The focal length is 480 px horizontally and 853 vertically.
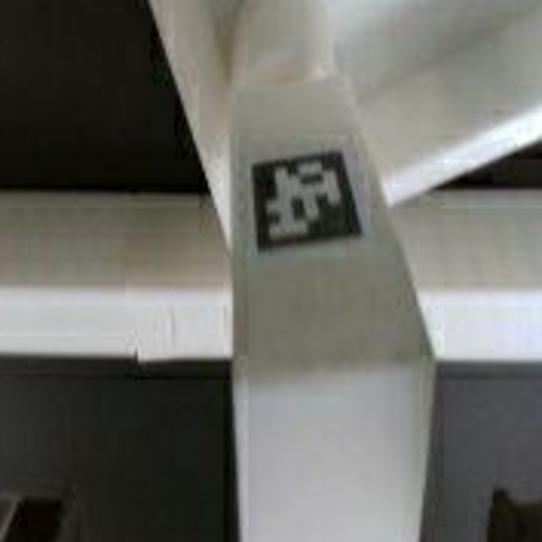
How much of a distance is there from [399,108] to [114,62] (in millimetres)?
100

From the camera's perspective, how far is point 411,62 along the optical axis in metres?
0.168

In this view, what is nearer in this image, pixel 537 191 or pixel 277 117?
pixel 277 117

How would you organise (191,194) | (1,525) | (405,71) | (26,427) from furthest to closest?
(26,427) > (191,194) > (405,71) > (1,525)

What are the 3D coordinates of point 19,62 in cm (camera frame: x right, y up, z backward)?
(-8.8, 4.1, -16.8)

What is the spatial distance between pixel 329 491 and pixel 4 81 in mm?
149

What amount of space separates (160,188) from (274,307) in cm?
11.7

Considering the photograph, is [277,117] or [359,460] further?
[277,117]

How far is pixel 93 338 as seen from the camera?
179 millimetres

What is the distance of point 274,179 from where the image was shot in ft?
0.339

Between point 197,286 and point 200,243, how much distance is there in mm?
12

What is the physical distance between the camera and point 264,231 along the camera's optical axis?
0.094 metres

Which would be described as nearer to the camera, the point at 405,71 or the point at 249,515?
the point at 249,515

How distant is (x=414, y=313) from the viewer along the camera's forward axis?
82 millimetres

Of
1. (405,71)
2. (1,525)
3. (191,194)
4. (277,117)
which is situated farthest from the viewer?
(191,194)

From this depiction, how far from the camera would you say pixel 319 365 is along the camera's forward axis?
0.077 m

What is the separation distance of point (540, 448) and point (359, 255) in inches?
8.44

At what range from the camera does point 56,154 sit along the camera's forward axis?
183mm

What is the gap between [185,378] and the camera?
0.236 m

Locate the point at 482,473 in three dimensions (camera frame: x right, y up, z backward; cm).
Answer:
(11.4, -6.1, -26.6)

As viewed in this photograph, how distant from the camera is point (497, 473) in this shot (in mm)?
266

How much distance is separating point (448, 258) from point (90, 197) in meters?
0.136

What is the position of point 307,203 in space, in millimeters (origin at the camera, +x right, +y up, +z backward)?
(7, 8, -98)
